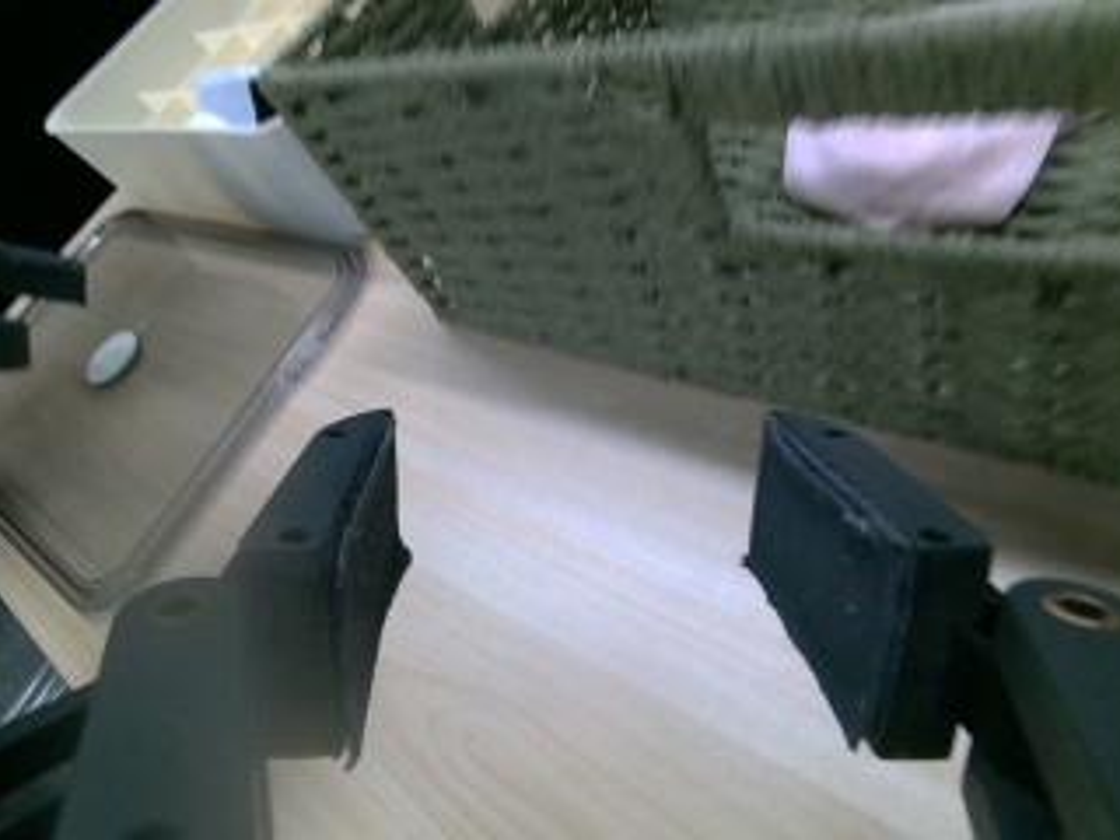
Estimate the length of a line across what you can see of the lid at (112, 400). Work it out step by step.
Real size ~ 20.0 cm
Edge pixels: (8, 536), (241, 233)
Size in pixels = sqrt((241 - 8)**2 + (536 - 233)**2) = 382 px
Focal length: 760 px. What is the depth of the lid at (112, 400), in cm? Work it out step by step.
Depth = focal length * real size / size in pixels = 760 * 20.0 / 382 = 39.8 cm
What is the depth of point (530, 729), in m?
0.21
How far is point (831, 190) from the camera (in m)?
0.24
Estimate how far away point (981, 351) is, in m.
0.16
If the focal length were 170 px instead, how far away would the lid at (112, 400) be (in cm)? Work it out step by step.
Depth = focal length * real size / size in pixels = 170 * 20.0 / 382 = 8.9 cm
